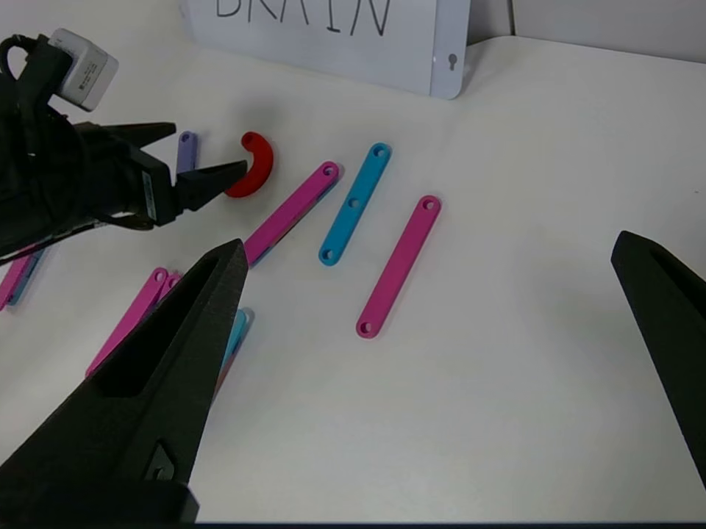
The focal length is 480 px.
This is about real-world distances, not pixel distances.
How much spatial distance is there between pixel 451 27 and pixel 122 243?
15.41 inches

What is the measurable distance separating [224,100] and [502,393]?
41.0 cm

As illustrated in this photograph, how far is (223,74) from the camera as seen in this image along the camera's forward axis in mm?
538

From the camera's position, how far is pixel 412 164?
1.372 feet

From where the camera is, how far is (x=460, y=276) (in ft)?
1.226

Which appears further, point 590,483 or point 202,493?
point 202,493

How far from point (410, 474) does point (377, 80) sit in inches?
13.54

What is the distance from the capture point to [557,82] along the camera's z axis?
0.386 metres

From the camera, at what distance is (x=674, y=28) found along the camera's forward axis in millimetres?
336

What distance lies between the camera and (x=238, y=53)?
53.6 cm

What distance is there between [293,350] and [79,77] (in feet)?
0.820

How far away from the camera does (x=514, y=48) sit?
0.410 m

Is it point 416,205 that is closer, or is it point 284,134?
point 416,205

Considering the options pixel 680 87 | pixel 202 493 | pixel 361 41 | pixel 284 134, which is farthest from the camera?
pixel 284 134

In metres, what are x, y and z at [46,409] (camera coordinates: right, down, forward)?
(-0.305, 0.146, 0.501)

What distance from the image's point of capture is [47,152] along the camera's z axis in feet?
1.103

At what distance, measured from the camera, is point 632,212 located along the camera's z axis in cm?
33.6

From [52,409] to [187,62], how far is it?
397mm

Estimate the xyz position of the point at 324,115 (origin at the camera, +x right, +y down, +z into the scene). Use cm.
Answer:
(-2.6, -14.4, 47.0)

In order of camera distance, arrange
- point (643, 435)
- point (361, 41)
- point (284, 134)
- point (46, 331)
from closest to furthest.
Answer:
point (643, 435)
point (361, 41)
point (284, 134)
point (46, 331)

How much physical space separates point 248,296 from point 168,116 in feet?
0.816

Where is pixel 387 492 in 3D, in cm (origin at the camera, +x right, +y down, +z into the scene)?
(2.6, 16.9, 34.9)
